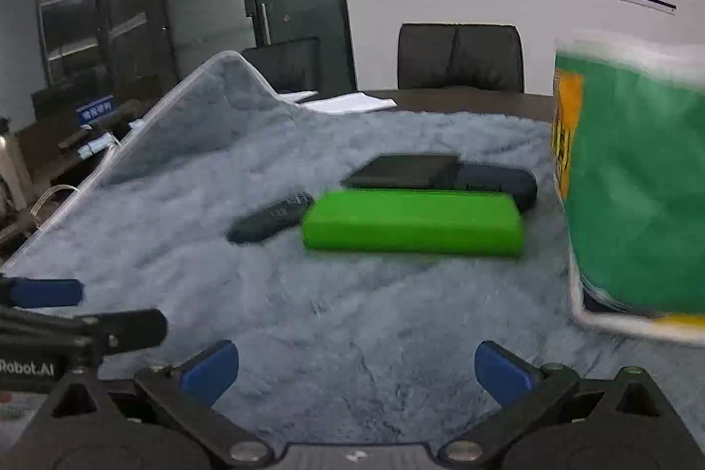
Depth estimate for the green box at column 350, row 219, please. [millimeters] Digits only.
251
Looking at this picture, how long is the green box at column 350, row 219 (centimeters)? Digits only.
15.0
